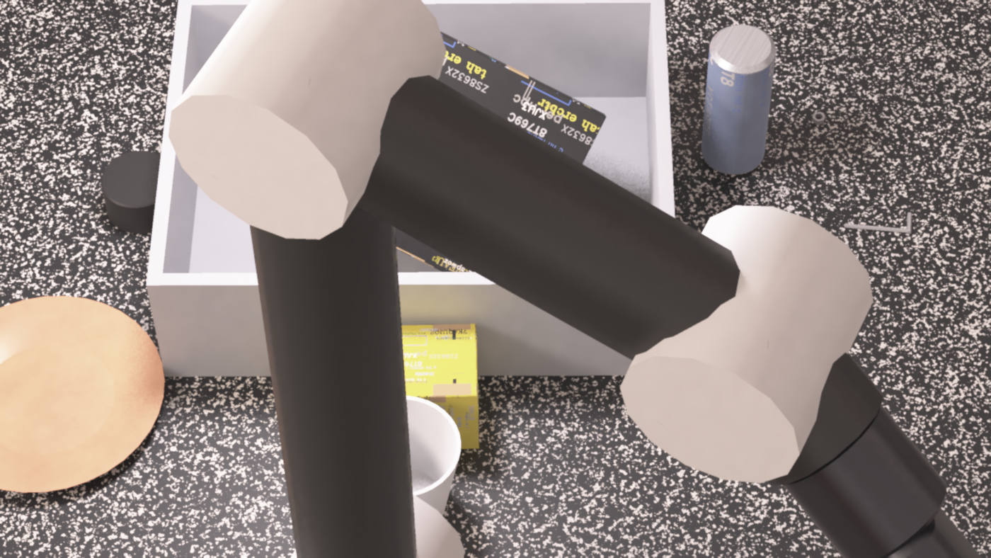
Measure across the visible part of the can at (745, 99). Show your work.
Physical size ~ 5.2 cm
Opposite edges: (705, 96), (769, 102)
Apparent size = sqrt((769 - 705)**2 + (102 - 96)**2) = 64 px
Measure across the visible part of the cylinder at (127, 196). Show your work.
Physical size ~ 6.6 cm
Opposite edges: (124, 230), (132, 152)
Apparent size = sqrt((132 - 124)**2 + (230 - 152)**2) = 78 px
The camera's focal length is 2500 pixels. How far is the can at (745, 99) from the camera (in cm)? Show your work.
Distance from the camera = focal length * physical size / apparent size = 2500 * 5.2 / 64 = 203.1 cm
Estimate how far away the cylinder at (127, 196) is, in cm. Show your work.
Distance from the camera = focal length * physical size / apparent size = 2500 * 6.6 / 78 = 211.5 cm
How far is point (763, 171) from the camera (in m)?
2.099
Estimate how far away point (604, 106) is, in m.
2.141
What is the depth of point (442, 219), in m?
1.308
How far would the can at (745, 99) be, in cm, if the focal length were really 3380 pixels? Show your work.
Distance from the camera = focal length * physical size / apparent size = 3380 * 5.2 / 64 = 274.6 cm
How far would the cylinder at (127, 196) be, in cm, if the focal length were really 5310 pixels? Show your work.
Distance from the camera = focal length * physical size / apparent size = 5310 * 6.6 / 78 = 449.3 cm
